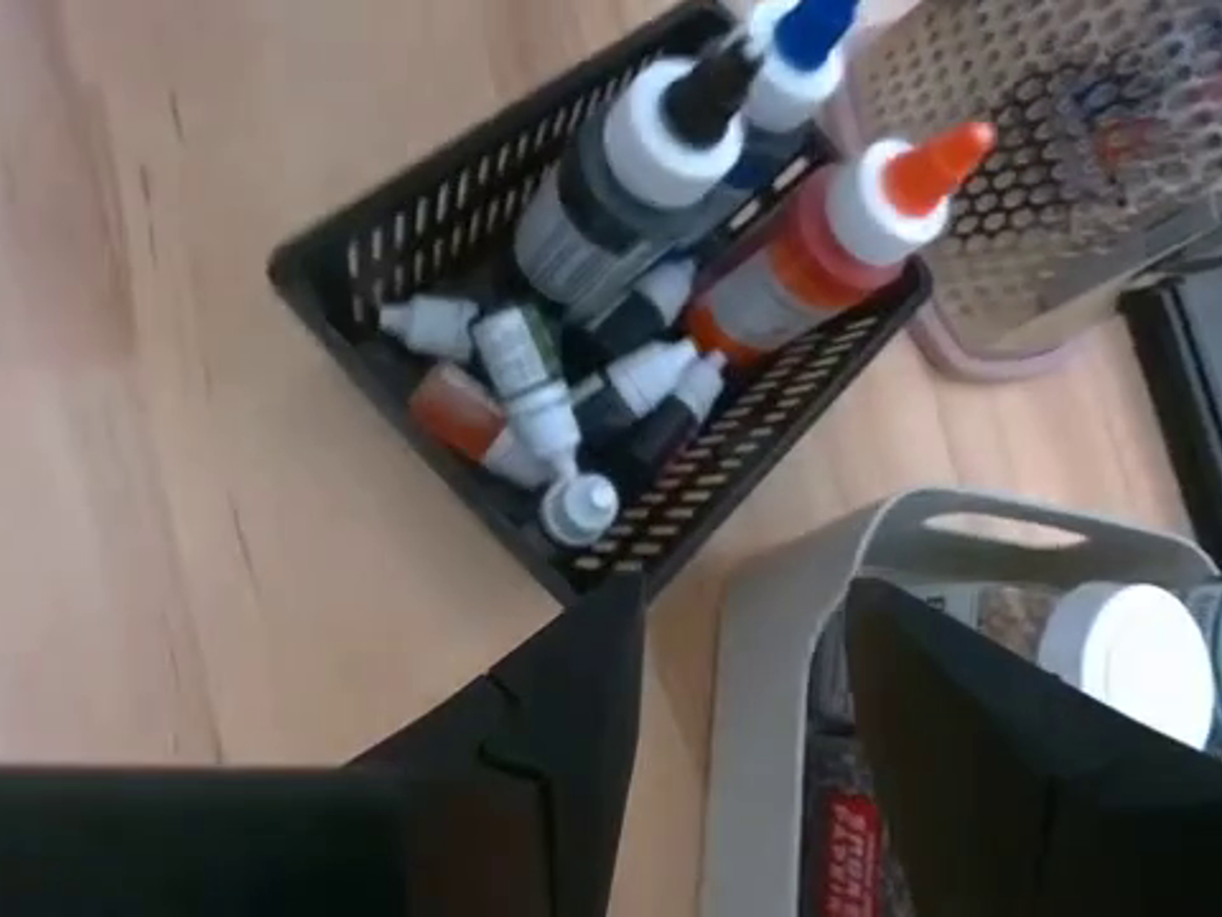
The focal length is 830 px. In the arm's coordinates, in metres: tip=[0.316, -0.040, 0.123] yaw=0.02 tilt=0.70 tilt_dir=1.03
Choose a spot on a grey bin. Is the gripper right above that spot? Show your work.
Grey bin: at (770, 612)
Spot straight below the gripper: (517, 625)
Offset right in the image ≈ 0.060 m
Offset up in the image ≈ 0.004 m
Image right, in the arm's axes = (cos(yaw), sin(yaw)) = (cos(0.02), sin(0.02)) = (1.000, 0.020)
Image up, in the arm's axes = (-sin(yaw), cos(yaw)) = (-0.020, 1.000)
Move = offset right × image right + offset up × image up = 0.060 × (1.000, 0.020) + 0.004 × (-0.020, 1.000) = (0.060, 0.005) m
Goal = tip + move = (0.316, -0.040) + (0.060, 0.005) = (0.376, -0.035) m
Distance to move = √(0.060² + 0.005²) = 0.060 m
Lined up (within 0.02 m)? 0.060 ≥ 0.02, so no
